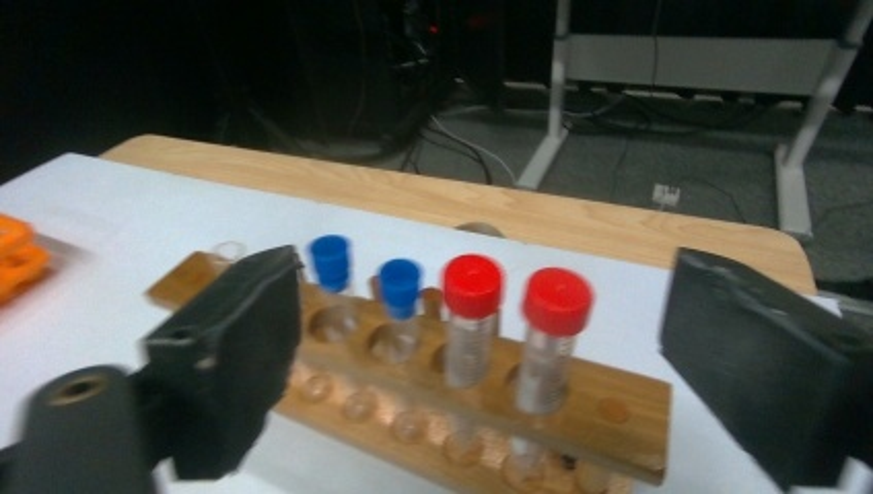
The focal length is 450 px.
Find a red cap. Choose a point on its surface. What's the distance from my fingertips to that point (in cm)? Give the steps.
Where the fingertips would meet: pixel (471, 272), depth ≈ 11.2 cm
Red cap: pixel (559, 297), depth ≈ 13.5 cm
Ahead = object depth − fingertip depth = 13.5 − 11.2 = 2.3 cm
Right of the fingertips ≈ 2.8 cm
Down from the fingertips ≈ 0.9 cm
Straight-line distance = √(ahead² + right² + down²) = √(2.3² + 2.8² + 0.9²) = 3.7 cm
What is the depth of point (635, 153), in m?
1.61
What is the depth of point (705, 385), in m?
0.08
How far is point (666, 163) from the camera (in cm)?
154.6
